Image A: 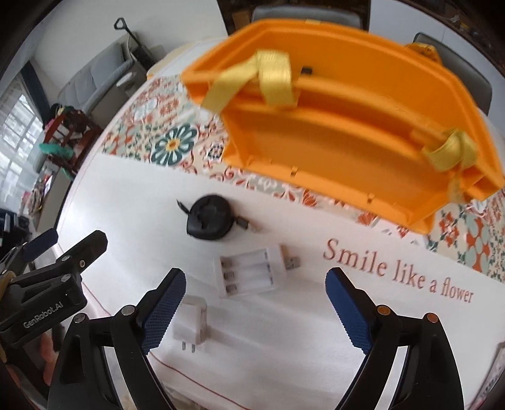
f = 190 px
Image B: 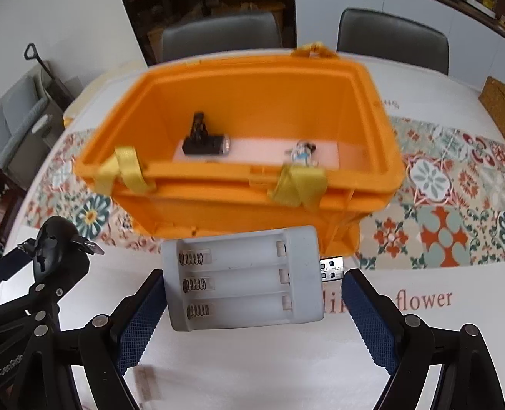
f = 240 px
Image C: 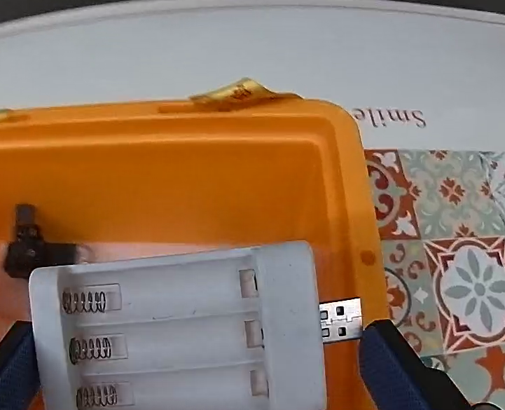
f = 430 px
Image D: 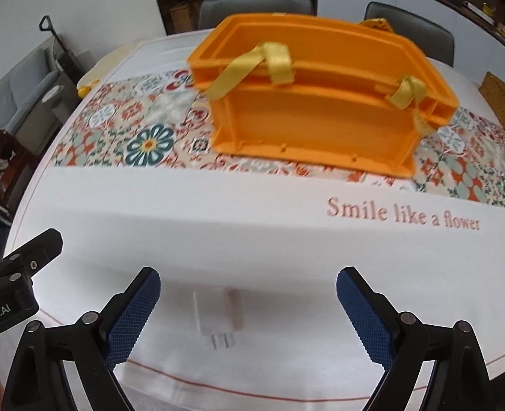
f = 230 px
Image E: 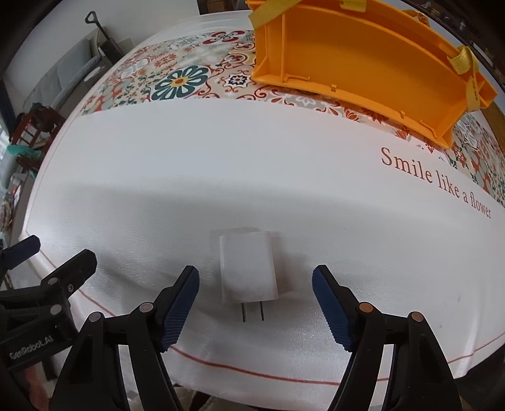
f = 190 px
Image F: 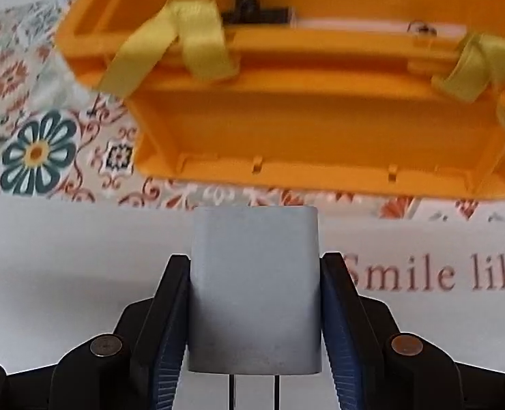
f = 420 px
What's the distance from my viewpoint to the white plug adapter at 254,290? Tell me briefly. Looks like 10.4 centimetres.
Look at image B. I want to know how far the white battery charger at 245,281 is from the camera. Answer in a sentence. Its depth is about 10.8 centimetres.
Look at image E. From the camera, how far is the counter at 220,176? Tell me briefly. About 16.7 centimetres.
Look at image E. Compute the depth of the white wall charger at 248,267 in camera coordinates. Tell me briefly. About 12.3 centimetres from the camera.
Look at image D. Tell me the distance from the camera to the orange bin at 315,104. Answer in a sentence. I'd estimate 22.2 centimetres.
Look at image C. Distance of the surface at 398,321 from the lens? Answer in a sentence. It's roughly 31.4 centimetres from the lens.
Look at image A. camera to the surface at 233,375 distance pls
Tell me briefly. Roughly 17.1 centimetres from the viewpoint.
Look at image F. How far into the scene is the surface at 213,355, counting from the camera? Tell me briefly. Estimated at 10.1 centimetres.
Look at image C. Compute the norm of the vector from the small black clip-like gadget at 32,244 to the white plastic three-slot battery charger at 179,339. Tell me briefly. Around 23.3 centimetres, point to point.
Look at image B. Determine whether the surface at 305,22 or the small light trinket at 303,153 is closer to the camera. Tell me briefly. Going with the small light trinket at 303,153.
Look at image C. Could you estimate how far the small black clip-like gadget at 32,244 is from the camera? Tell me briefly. Approximately 29.1 centimetres.
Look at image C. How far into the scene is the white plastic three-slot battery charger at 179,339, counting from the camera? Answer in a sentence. The depth is 10.8 centimetres.
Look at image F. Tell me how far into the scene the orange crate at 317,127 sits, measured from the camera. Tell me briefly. 24.9 centimetres, roughly.
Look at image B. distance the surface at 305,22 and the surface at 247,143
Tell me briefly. Roughly 86.1 centimetres in a straight line.
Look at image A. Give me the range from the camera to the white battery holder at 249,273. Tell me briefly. About 20.6 centimetres from the camera.
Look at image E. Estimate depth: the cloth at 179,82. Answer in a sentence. I'd estimate 22.1 centimetres.
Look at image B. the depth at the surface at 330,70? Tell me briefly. Approximately 23.9 centimetres.
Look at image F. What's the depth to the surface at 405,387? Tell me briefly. Somewhere near 6.9 centimetres.
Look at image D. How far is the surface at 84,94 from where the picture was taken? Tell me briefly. About 104.2 centimetres from the camera.
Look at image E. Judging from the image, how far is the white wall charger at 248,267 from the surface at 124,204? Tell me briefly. approx 14.4 centimetres
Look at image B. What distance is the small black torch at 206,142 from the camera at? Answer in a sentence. The camera is 33.3 centimetres from the small black torch at 206,142.
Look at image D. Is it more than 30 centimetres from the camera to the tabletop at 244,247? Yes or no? No.
